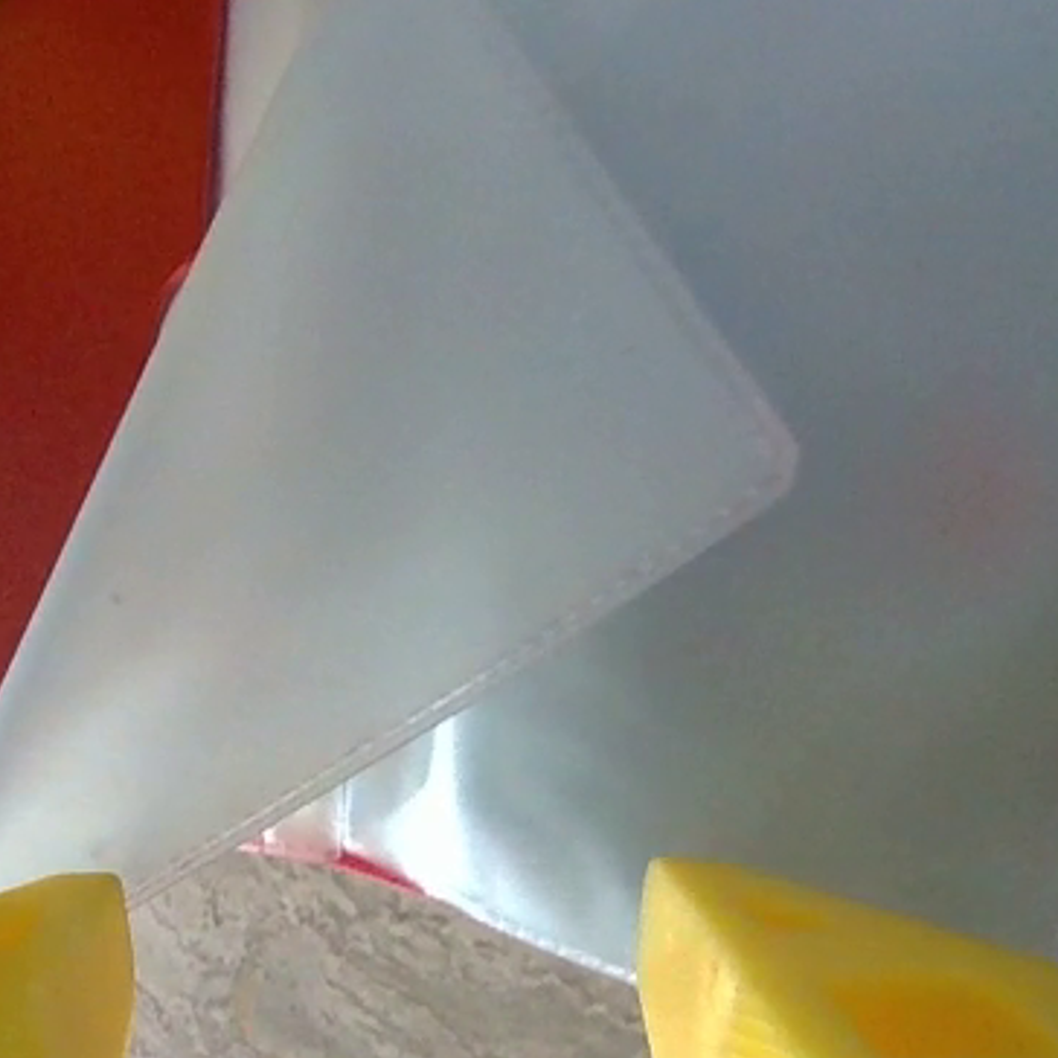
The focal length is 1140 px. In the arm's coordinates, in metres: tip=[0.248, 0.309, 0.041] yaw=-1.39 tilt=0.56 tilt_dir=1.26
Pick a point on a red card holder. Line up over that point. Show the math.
Red card holder: pixel (10, 158)
Where the gripper would land: (490, 813)
Gap right in the picture ≈ -0.056 m
Gap up in the picture ≈ 0.066 m
Picture right, in the arm's axes = (cos(yaw), sin(yaw)) = (cos(-1.39), sin(-1.39)) = (0.180, -0.984)
Picture up, in the arm's axes = (-sin(yaw), cos(yaw)) = (0.984, 0.180)
Move = gap right × picture right + gap up × picture up = -0.056 × (0.180, -0.984) + 0.066 × (0.984, 0.180) = (0.055, 0.067) m
Target = tip + move = (0.248, 0.309) + (0.055, 0.067) = (0.303, 0.376) m
Distance to move = √(0.055² + 0.067²) = 0.087 m
Already lined up (within 0.02 m)? 0.087 ≥ 0.02, so no
